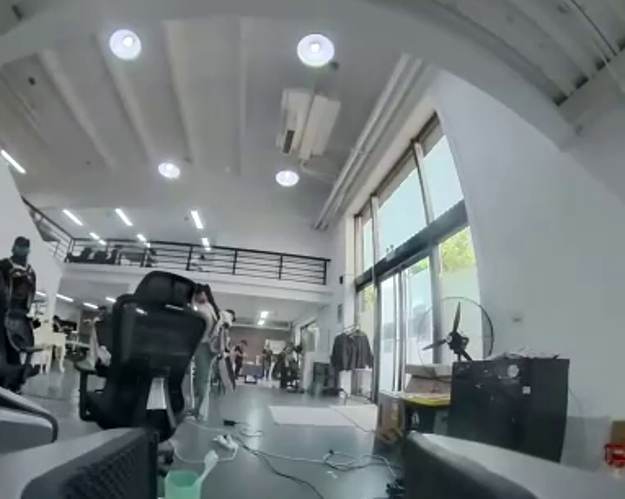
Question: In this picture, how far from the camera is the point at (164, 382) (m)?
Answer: 0.97 m or so.

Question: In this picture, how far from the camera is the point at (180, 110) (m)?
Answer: 5.26 m or so.

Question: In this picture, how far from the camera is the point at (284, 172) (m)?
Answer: 6.42 m or so.

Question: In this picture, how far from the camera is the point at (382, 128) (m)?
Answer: 4.81 m or so.

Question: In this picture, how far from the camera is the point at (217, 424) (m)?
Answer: 2.14 m or so.

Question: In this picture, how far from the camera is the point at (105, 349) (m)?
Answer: 2.36 m or so.

